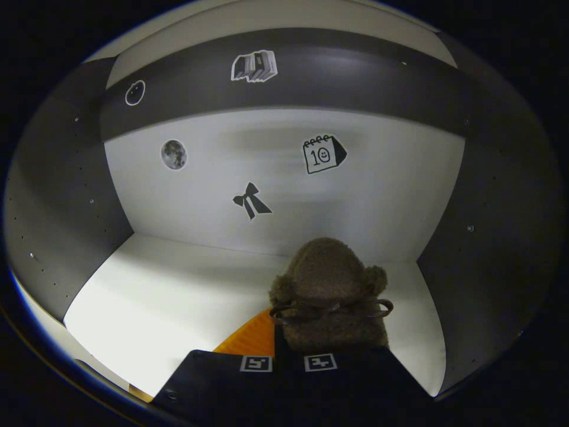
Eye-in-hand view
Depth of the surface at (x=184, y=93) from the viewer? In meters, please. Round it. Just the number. 0.14
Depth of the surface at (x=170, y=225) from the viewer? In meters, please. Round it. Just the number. 0.25
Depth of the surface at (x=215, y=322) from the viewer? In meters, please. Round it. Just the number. 0.16
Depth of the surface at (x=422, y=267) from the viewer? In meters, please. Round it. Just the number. 0.21
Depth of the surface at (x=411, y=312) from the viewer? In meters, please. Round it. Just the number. 0.16
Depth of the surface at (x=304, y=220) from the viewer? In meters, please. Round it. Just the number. 0.22
